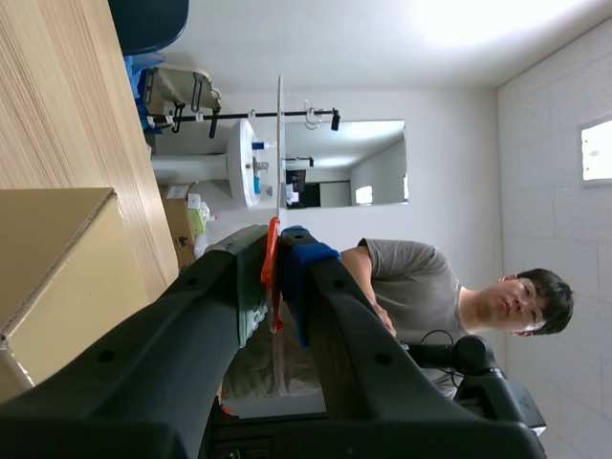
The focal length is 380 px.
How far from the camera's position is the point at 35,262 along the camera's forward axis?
13.9 centimetres

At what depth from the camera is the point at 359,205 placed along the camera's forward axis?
2.561 m

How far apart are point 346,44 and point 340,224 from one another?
43.86 inches

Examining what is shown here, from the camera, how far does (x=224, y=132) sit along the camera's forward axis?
231.8cm

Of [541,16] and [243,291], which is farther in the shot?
[541,16]

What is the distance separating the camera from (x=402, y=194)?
2.608 meters

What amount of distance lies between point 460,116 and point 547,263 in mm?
1090

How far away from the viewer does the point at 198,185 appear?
7.510ft

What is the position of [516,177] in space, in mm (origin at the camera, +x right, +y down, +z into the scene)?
(1314, -320, 2376)

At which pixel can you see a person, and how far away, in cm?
(411, 277), 107.4 cm

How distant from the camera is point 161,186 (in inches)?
84.77

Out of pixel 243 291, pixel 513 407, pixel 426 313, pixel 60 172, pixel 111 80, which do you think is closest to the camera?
pixel 243 291

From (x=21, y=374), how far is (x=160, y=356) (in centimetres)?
8.8

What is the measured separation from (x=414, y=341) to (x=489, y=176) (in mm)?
1871

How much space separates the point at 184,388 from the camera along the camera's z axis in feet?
0.242

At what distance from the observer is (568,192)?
199.2 centimetres

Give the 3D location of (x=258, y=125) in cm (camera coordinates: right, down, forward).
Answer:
(-35.0, -67.1, 246.9)

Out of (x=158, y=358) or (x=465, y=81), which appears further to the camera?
(x=465, y=81)
